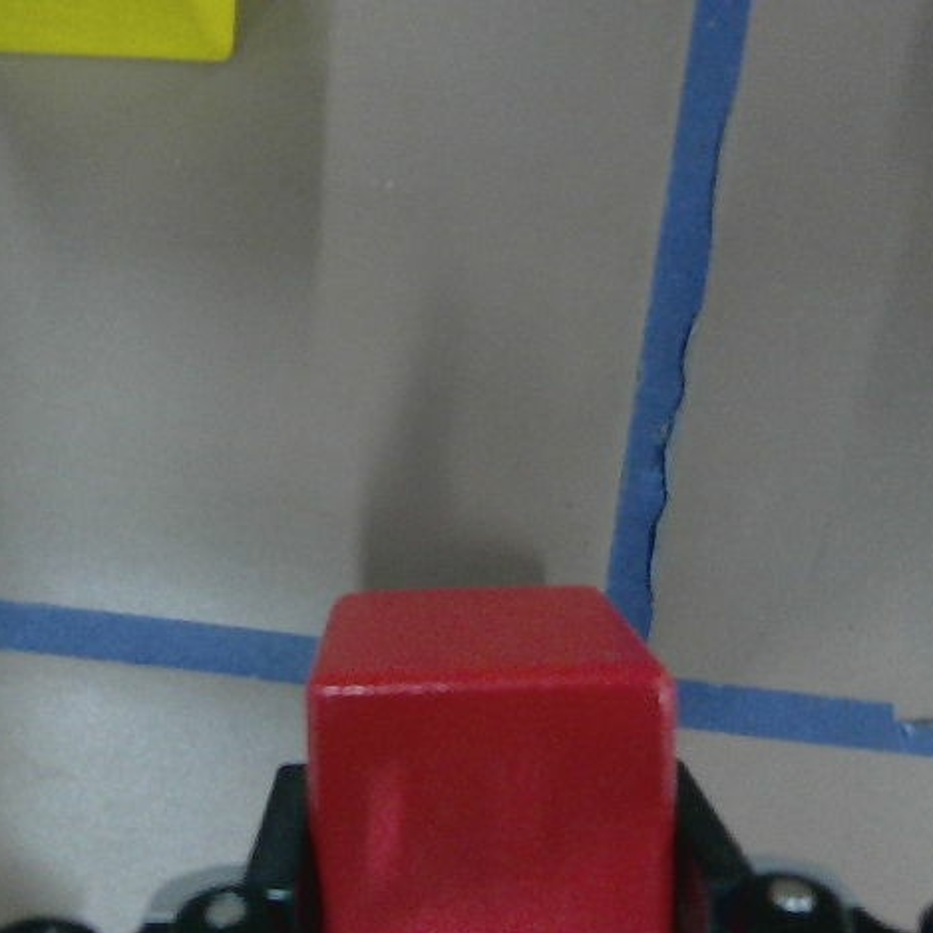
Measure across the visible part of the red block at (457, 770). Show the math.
Physical size ≈ 5.0 cm
Endpoints: (311, 770), (673, 770)
Apparent size = 673 - 311 = 362 px
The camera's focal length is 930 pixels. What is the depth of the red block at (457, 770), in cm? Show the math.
Depth = focal length · physical size / apparent size = 930 · 5.0 / 362 = 12.8 cm
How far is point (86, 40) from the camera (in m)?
0.16
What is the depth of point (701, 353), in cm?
17.2
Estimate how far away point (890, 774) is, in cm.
18.2
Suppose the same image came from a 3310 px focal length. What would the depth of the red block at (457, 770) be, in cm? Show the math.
Depth = focal length · physical size / apparent size = 3310 · 5.0 / 362 = 45.7 cm
